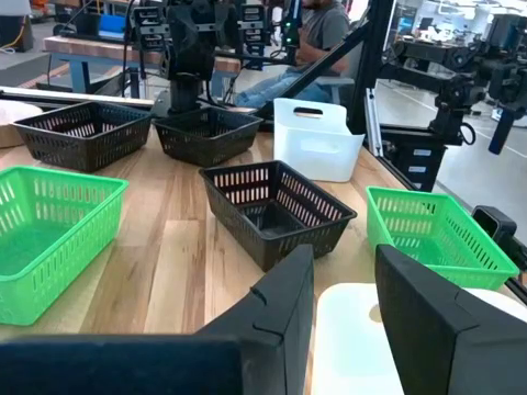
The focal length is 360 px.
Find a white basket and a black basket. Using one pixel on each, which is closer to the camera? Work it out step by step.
White basket: at (317, 147), depth ~ 55.1 cm
Black basket: at (278, 213), depth ~ 46.7 cm
Compare the depths: 46.7 < 55.1
Closer: black basket
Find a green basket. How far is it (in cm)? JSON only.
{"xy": [42, 213], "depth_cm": 35.4}
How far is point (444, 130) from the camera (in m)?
0.880
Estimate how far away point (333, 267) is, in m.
0.383
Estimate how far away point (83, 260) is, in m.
0.308
